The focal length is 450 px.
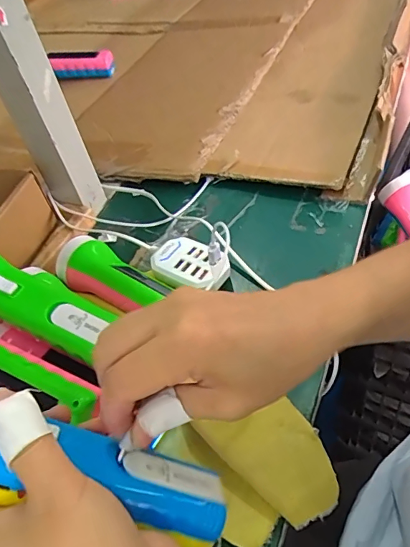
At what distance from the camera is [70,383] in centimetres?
30.8

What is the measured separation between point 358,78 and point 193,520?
24.42 inches

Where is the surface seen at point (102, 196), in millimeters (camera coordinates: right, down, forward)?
(-122, -90, 552)

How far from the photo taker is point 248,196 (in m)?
0.522

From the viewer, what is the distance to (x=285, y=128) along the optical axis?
590mm

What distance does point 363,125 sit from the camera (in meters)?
0.560

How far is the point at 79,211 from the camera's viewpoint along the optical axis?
20.61 inches

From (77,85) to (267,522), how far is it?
0.757 metres

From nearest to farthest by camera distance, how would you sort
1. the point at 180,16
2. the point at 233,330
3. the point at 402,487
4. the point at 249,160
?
1. the point at 233,330
2. the point at 402,487
3. the point at 249,160
4. the point at 180,16

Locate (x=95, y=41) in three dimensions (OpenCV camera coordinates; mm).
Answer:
(-225, -480, 984)

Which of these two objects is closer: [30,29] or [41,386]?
[41,386]

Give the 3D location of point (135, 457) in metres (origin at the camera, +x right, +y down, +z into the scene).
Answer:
(-0.036, 0.095, 0.229)

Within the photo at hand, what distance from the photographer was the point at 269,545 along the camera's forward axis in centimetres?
27.9

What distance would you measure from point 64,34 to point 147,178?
0.601m

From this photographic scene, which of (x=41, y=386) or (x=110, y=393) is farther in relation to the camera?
(x=41, y=386)

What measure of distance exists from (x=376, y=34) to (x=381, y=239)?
331 millimetres

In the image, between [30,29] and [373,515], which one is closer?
[373,515]

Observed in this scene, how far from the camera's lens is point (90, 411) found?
0.979 feet

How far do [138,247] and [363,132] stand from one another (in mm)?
308

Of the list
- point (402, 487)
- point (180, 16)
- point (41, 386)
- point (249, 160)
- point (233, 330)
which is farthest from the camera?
point (180, 16)

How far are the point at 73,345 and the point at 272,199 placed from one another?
0.287 metres

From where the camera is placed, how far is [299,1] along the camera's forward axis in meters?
0.871

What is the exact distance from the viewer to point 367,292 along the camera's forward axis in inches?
9.67
